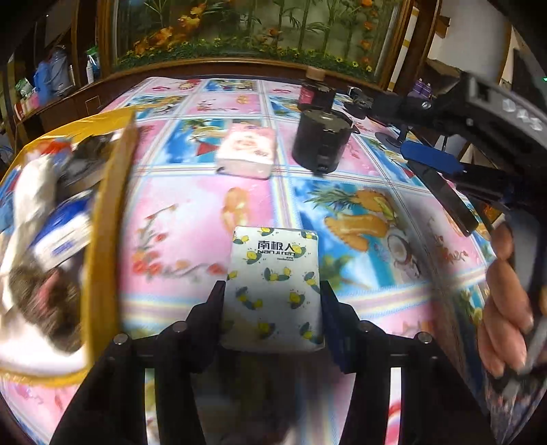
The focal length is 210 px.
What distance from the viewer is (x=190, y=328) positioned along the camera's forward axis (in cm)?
7.4

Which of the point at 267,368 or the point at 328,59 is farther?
the point at 328,59

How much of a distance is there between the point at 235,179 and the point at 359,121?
13.64 inches

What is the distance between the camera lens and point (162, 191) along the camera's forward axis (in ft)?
0.591

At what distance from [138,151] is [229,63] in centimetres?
108.4

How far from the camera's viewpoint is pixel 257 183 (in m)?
0.203

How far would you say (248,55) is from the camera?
91.6 cm

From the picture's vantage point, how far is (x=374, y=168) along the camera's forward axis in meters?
0.263

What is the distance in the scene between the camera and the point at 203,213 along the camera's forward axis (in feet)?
0.562

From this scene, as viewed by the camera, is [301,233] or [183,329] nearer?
[183,329]

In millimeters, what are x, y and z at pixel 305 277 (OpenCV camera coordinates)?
(18, 26, 115)

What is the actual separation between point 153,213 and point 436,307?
0.273 m

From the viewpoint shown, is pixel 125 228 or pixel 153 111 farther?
pixel 153 111

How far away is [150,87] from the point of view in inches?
14.47

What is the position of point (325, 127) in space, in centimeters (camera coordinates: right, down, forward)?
(5.2, -10.1, 18.5)

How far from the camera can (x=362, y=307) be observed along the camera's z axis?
0.139 metres

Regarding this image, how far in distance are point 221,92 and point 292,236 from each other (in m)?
0.417

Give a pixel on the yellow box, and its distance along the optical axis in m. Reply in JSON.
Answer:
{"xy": [103, 219], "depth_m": 0.112}
